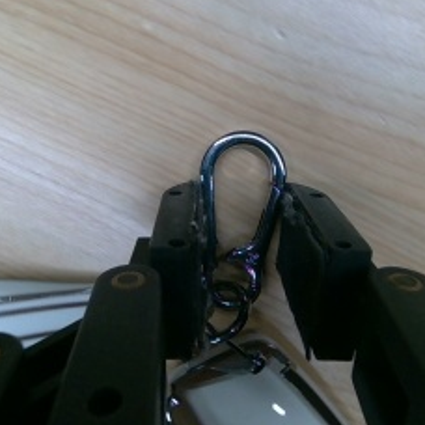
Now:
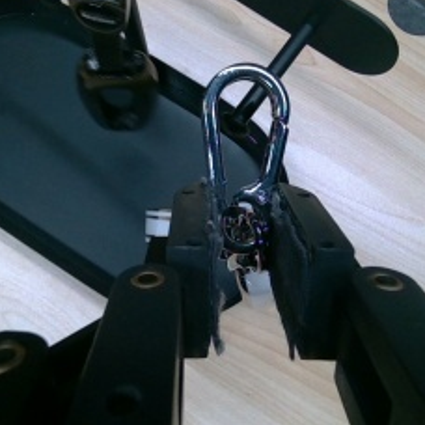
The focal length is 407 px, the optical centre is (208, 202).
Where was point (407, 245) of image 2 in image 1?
out of view
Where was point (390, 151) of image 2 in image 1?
out of view
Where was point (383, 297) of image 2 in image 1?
on the gripper
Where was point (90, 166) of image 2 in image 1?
out of view
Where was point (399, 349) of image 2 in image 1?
on the gripper
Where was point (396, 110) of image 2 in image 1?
out of view
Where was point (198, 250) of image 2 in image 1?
on the gripper
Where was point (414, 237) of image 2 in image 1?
out of view
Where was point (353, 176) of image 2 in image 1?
out of view
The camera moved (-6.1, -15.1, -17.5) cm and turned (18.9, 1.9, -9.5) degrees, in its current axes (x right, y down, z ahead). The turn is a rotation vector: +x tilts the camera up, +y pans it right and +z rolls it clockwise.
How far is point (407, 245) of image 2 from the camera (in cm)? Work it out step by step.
In image 1: out of view, so can't triangulate
Estimated depth: about 29.9 cm
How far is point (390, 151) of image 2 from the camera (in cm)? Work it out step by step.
In image 1: out of view, so can't triangulate
Estimated depth: about 30.8 cm
